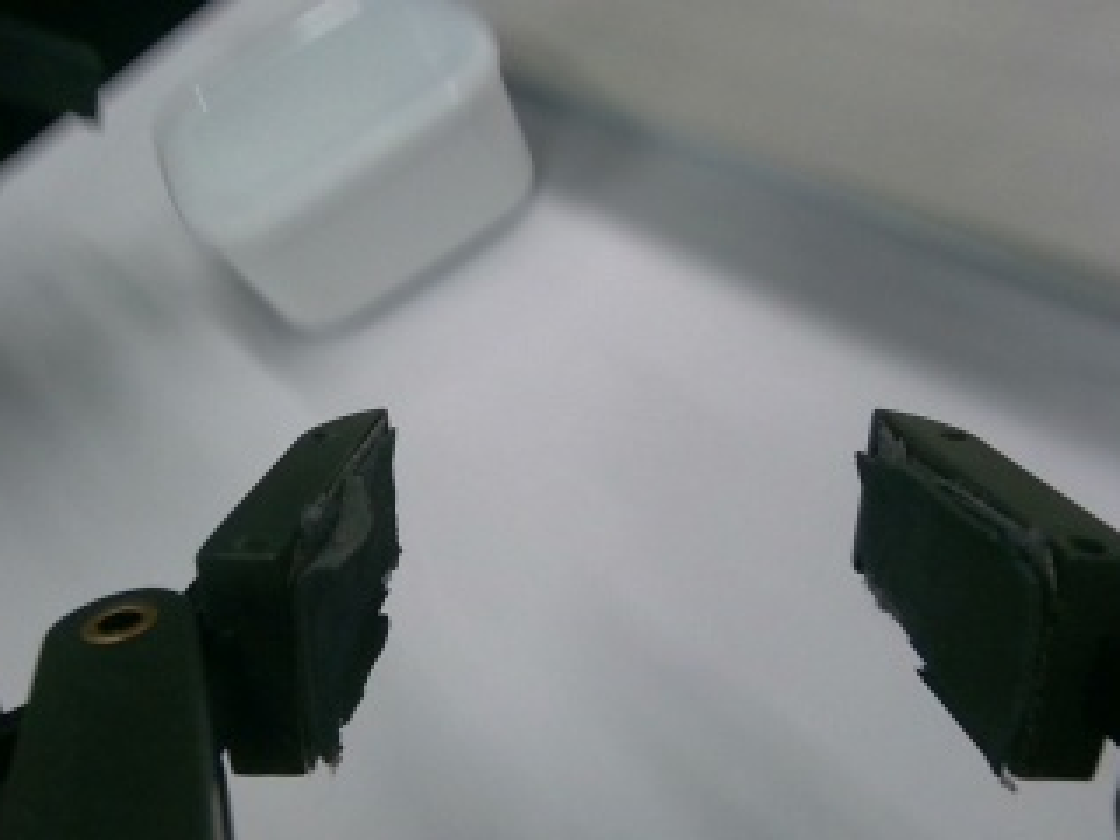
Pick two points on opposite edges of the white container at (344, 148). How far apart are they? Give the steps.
Actual size ≈ 11.2 cm
Edge pixels: (208, 243), (494, 53)
Apparent size = √((494 − 208)² + (243 − 53)²) = 343 px
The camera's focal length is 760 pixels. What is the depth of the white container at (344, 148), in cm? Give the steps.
Distance from the camera = focal length × actual size ÷ apparent size = 760 × 11.2 ÷ 343 = 24.8 cm
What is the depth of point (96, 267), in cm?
37.1
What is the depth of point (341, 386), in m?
0.281
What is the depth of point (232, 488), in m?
0.271
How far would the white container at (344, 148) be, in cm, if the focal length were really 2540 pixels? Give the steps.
Distance from the camera = focal length × actual size ÷ apparent size = 2540 × 11.2 ÷ 343 = 82.9 cm
